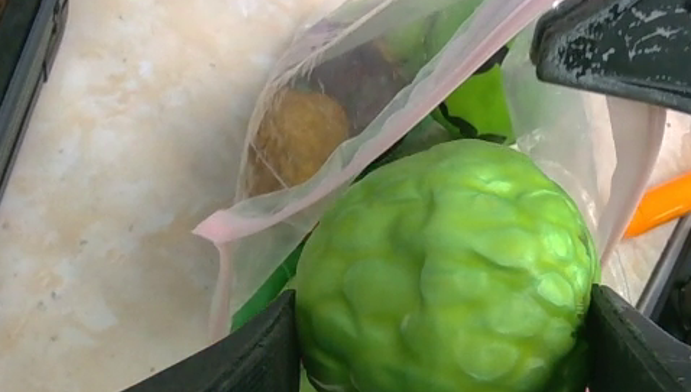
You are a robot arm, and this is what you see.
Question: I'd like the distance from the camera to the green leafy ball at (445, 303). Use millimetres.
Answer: 111

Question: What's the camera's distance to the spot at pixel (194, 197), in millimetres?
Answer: 353

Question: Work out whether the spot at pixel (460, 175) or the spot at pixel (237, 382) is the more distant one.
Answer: spot at pixel (460, 175)

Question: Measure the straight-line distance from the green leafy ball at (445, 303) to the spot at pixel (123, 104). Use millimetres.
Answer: 292

